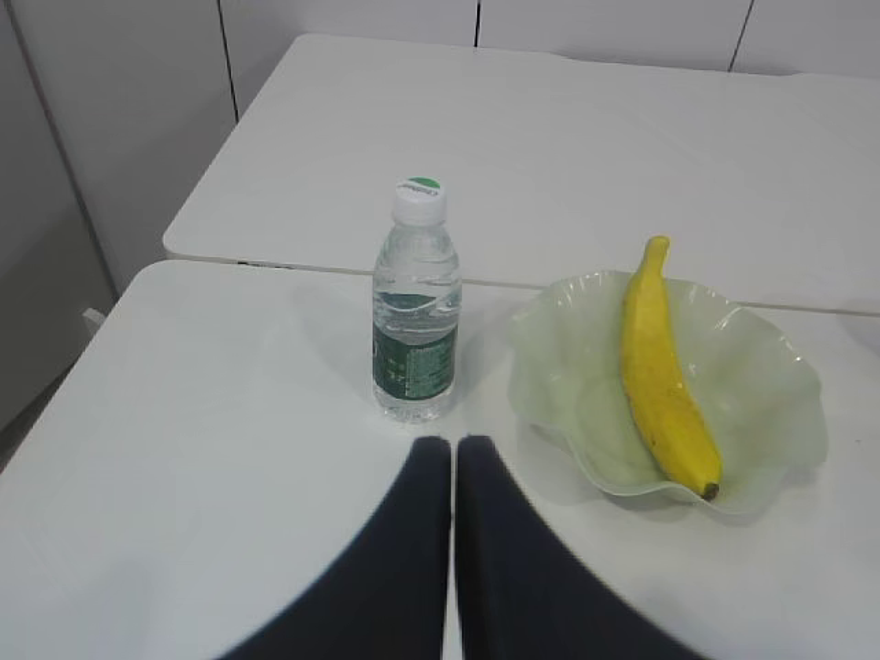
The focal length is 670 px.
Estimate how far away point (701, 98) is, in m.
0.96
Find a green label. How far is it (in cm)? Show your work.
Position in the image: (410, 371)
Edges: (373, 361), (453, 365)
Size in pixels = sqrt((453 - 373)**2 + (365 - 361)**2) = 80 px
True size ~ 5.3 cm
Depth = focal length * true size / size in pixels = 670 * 5.3 / 80 = 44.4 cm
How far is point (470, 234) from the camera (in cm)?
67.3
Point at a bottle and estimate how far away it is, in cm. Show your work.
Position in the image: (417, 281)
Edges: (373, 299), (459, 299)
Size in pixels = 459 - 373 = 86 px
True size ~ 5.4 cm
Depth = focal length * true size / size in pixels = 670 * 5.4 / 86 = 42.1 cm
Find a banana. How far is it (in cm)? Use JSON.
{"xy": [667, 415], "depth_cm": 44.7}
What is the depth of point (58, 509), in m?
0.41
